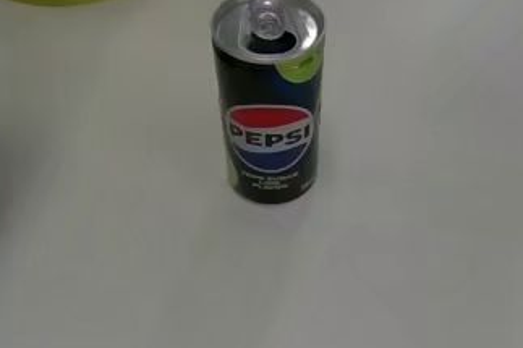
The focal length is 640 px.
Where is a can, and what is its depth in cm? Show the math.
Position in the image: (272, 96)
Edges: (219, 97), (319, 97)
Span in the image = 319 - 219 = 100 px
Actual span ≈ 4.8 cm
Distance = focal length · actual span / span in the image = 640 · 4.8 / 100 = 30.7 cm
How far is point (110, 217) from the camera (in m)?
0.36
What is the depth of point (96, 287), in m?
0.33
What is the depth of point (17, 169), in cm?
37.4
